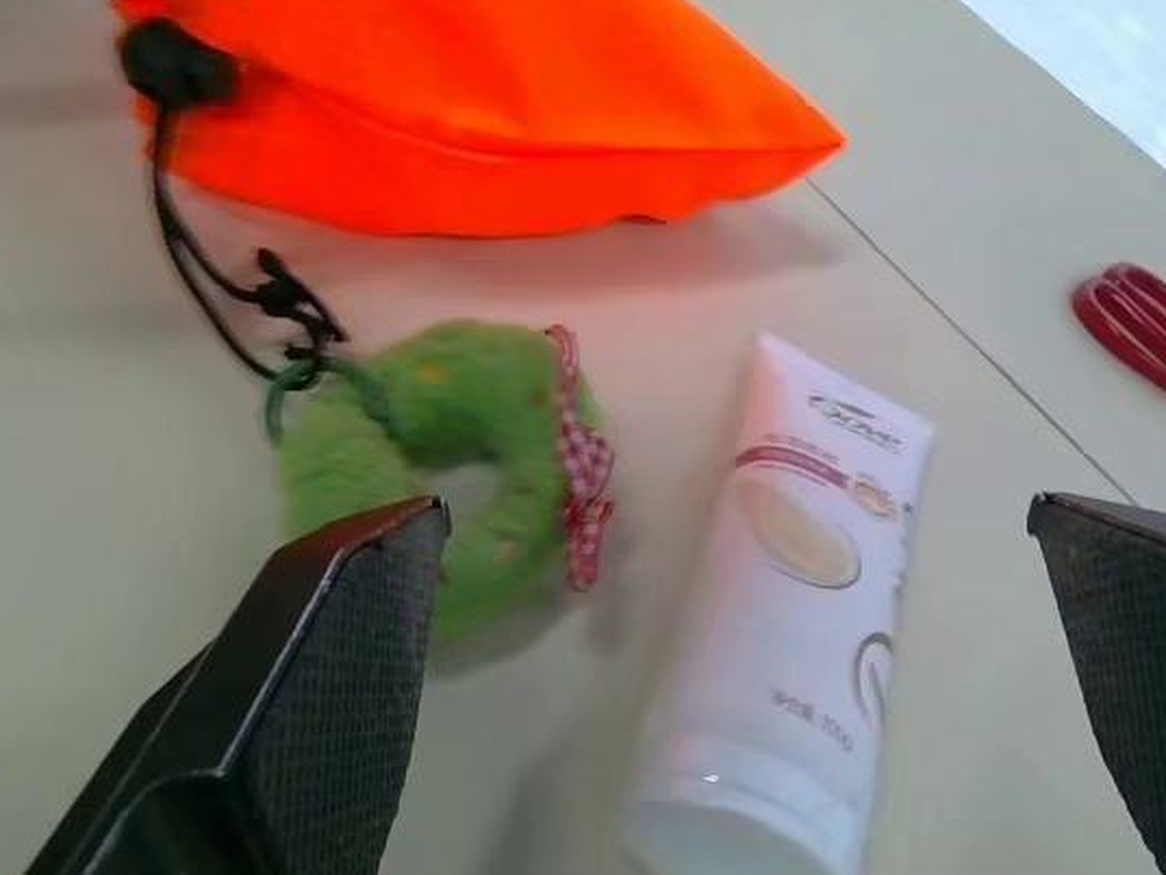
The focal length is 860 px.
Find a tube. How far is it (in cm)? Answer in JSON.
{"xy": [789, 617], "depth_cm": 16.9}
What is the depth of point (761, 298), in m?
0.285
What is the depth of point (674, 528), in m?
0.203
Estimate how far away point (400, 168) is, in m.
0.198
